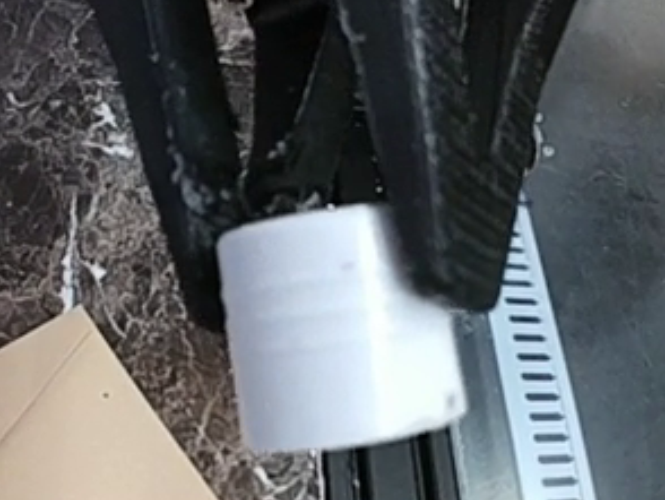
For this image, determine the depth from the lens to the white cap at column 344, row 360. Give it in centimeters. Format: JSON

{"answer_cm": 7.2}

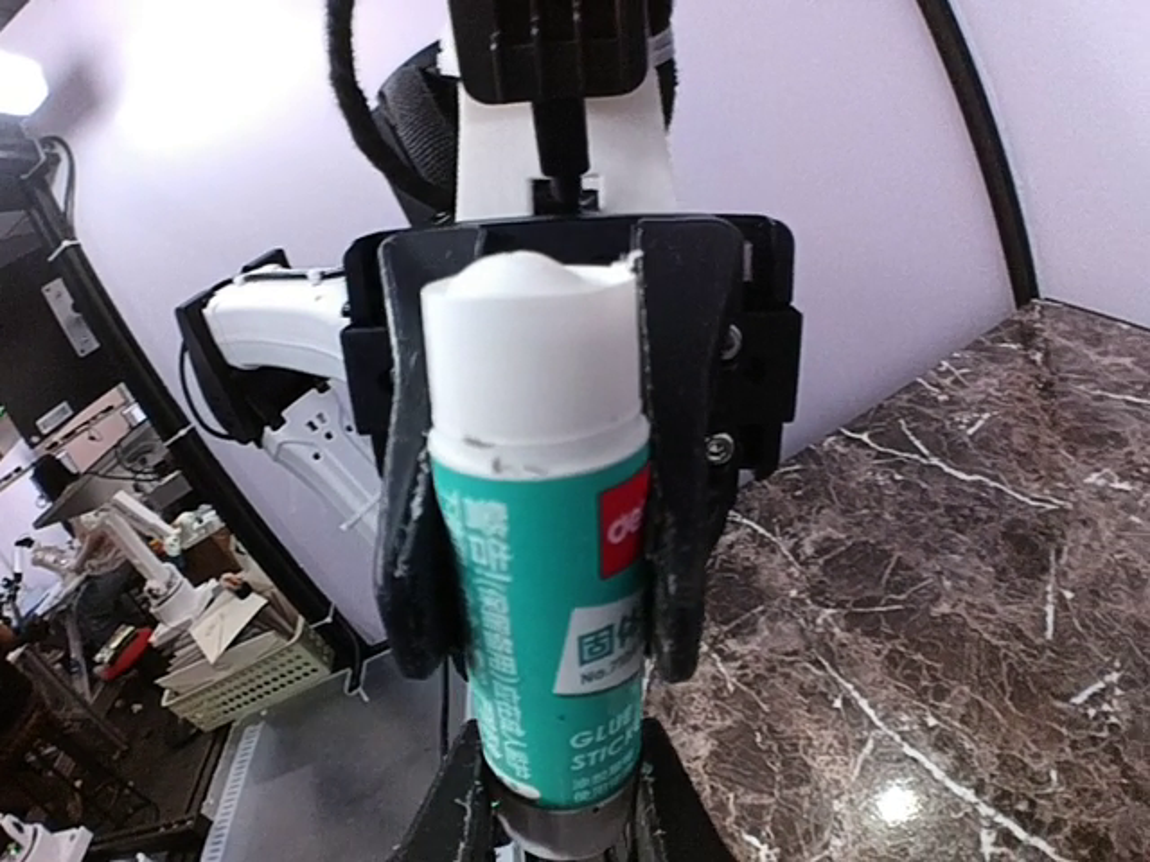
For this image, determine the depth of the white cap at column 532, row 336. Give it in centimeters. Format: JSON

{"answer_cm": 5.1}

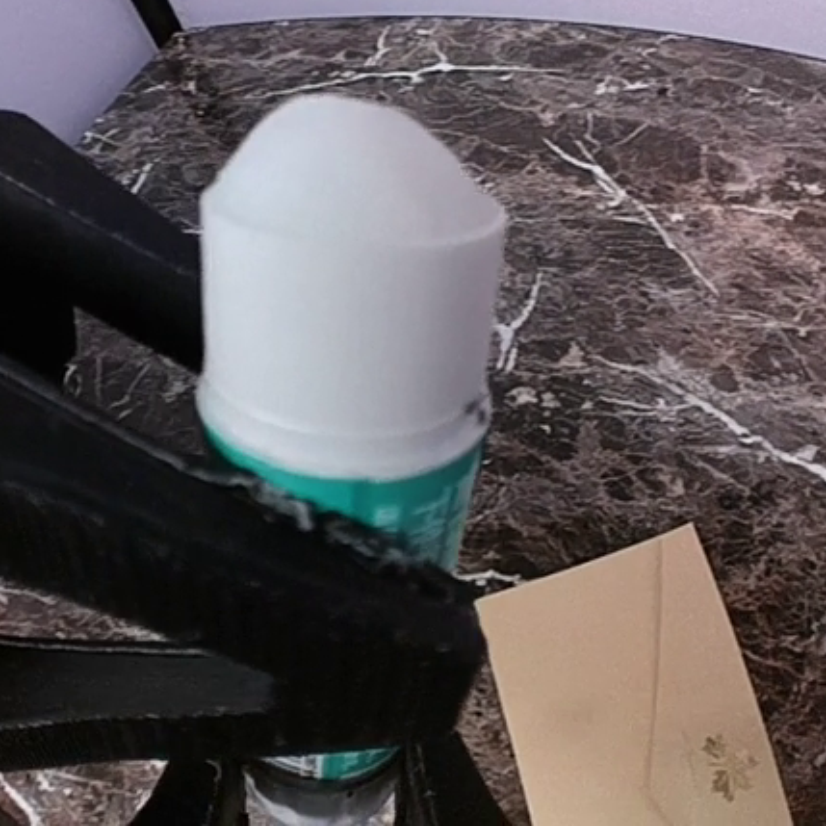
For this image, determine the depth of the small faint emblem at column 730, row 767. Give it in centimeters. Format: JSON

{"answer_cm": 20.5}

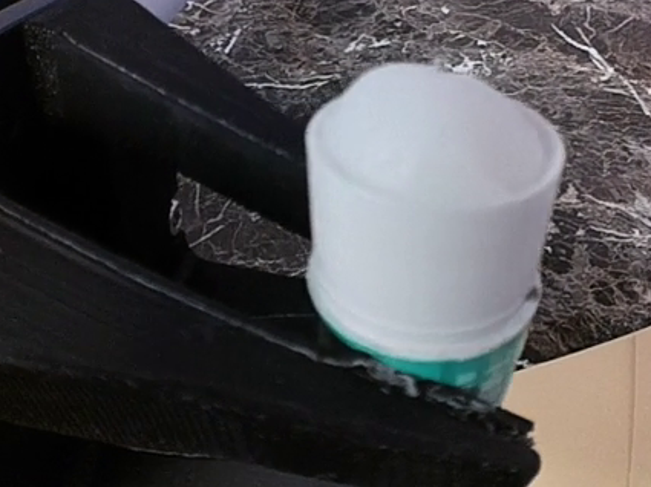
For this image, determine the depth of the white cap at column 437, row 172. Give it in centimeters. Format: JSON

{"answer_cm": 4.0}

